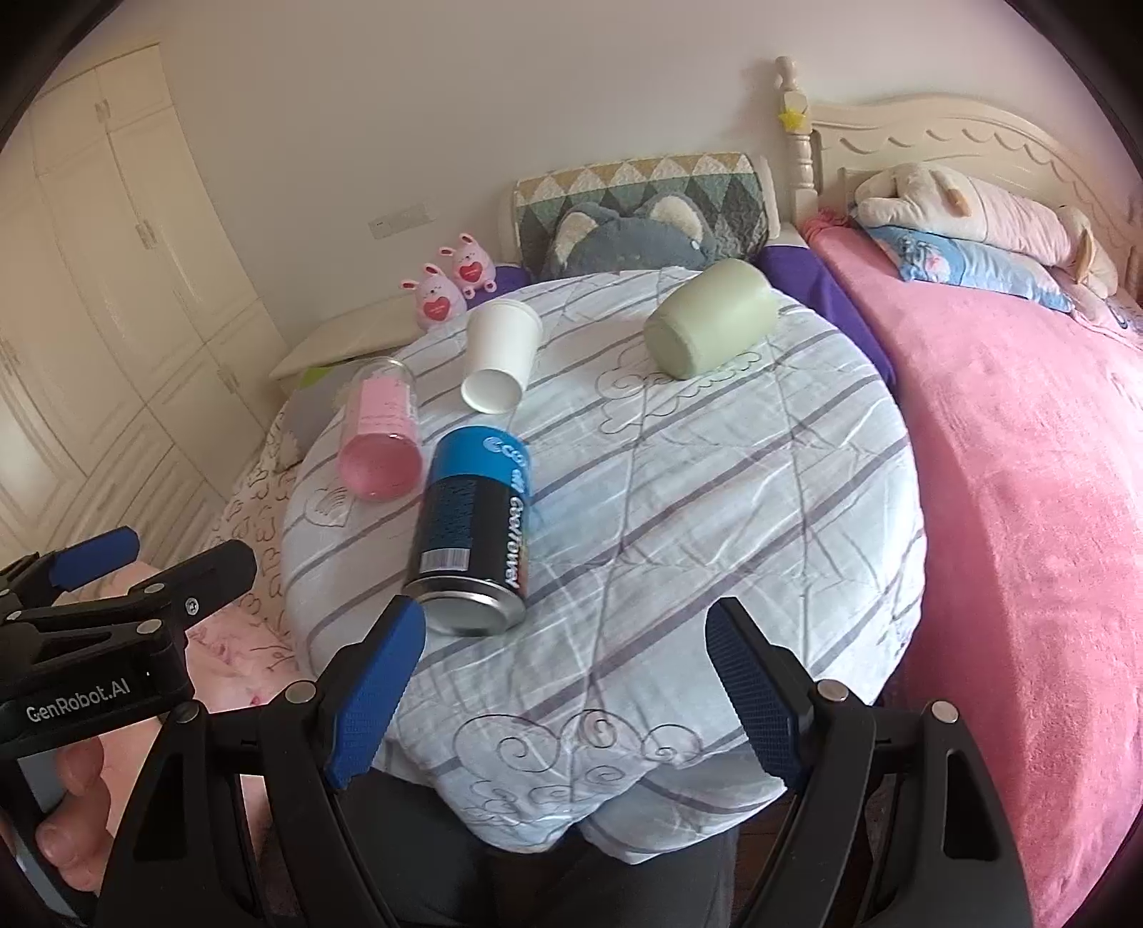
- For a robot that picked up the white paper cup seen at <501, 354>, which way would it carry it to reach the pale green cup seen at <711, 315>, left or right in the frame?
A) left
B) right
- B) right
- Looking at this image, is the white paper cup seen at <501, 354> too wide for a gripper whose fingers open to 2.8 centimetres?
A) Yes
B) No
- A) Yes
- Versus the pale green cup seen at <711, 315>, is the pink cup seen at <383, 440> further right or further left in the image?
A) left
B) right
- A) left
